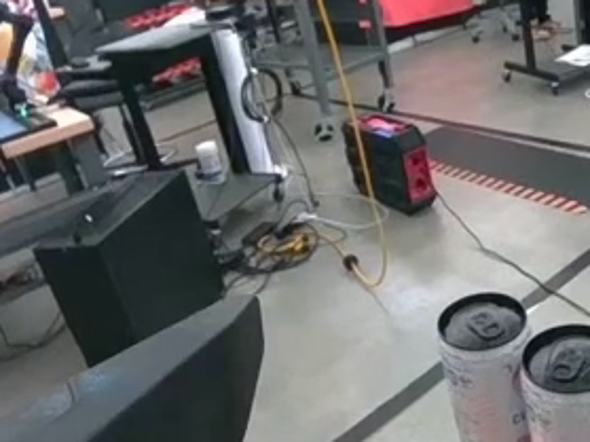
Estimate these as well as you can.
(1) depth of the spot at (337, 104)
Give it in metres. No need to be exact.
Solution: Close to 4.65 metres.
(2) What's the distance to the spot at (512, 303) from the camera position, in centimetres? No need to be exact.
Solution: 40 centimetres or so.
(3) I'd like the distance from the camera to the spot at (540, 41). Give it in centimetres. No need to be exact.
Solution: The camera is 482 centimetres from the spot at (540, 41).
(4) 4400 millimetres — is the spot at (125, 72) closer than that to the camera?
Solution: Yep.
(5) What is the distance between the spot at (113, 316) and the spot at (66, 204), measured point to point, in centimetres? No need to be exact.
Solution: My estimate is 53 centimetres.
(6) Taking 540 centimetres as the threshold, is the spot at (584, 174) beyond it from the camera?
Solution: Nope.
